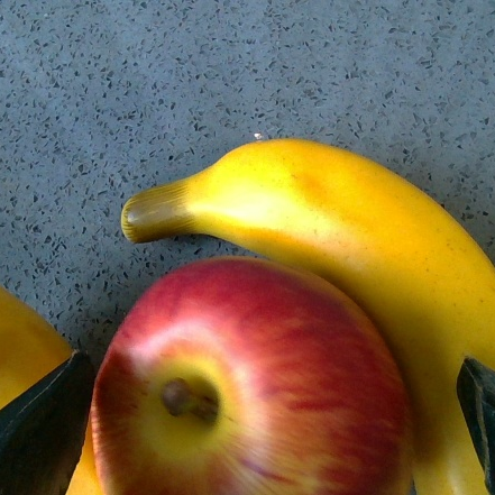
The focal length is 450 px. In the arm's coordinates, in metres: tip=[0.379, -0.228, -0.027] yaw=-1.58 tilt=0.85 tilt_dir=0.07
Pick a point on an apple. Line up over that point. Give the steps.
Apple: pixel (251, 406)
Spot straight below the gripper: (269, 369)
Gap right in the picture ≈ -0.004 m
Gap up in the picture ≈ -0.009 m
Picture right, in the arm's axes = (cos(yaw), sin(yaw)) = (cos(-1.58), sin(-1.58)) = (-0.009, -1.000)
Picture up, in the arm's axes = (-sin(yaw), cos(yaw)) = (1.000, -0.009)
Move = gap right × picture right + gap up × picture up = -0.004 × (-0.009, -1.000) + (-0.009) × (1.000, -0.009) = (-0.009, 0.004) m
New position = tip + move = (0.379, -0.228) + (-0.009, 0.004) = (0.370, -0.224) m
Distance to move = √((-0.009)² + 0.004²) = 0.010 m
Lined up to begin with (within 0.02 m)? 0.010 < 0.02, so yes
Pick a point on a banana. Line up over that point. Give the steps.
Banana: pixel (310, 204)
Spot straight below the gripper: (269, 369)
Gap right in the picture ≈ 0.012 m
Gap up in the picture ≈ 0.047 m
Picture right, in the arm's axes = (cos(yaw), sin(yaw)) = (cos(-1.58), sin(-1.58)) = (-0.009, -1.000)
Picture up, in the arm's axes = (-sin(yaw), cos(yaw)) = (1.000, -0.009)
Move = gap right × picture right + gap up × picture up = 0.012 × (-0.009, -1.000) + 0.047 × (1.000, -0.009) = (0.047, -0.012) m
New position = tip + move = (0.379, -0.228) + (0.047, -0.012) = (0.426, -0.240) m
Distance to move = √(0.047² + (-0.012)²) = 0.049 m
Lined up to begin with (within 0.02 m)? 0.049 ≥ 0.02, so no
